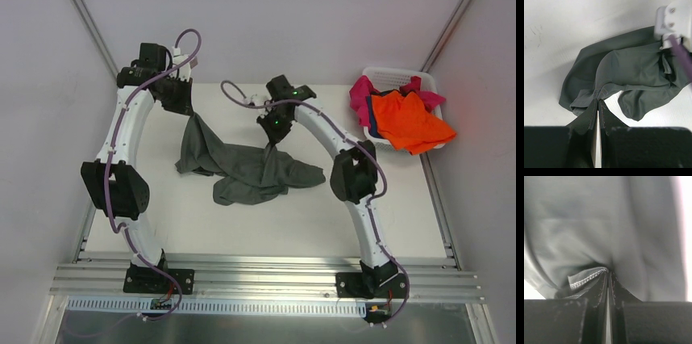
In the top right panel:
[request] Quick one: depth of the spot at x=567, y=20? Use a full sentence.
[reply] The spot at x=567, y=20 sits 0.304 meters from the camera.
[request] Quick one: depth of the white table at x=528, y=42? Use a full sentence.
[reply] The white table at x=528, y=42 sits 0.296 meters from the camera.
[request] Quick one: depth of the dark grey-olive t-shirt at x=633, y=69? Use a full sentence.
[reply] The dark grey-olive t-shirt at x=633, y=69 sits 0.348 meters from the camera.
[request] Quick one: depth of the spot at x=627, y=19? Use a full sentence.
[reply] The spot at x=627, y=19 sits 0.334 meters from the camera.
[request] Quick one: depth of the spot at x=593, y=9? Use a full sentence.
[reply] The spot at x=593, y=9 sits 0.311 meters from the camera.
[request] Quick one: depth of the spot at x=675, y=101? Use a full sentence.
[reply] The spot at x=675, y=101 sits 0.426 meters from the camera.
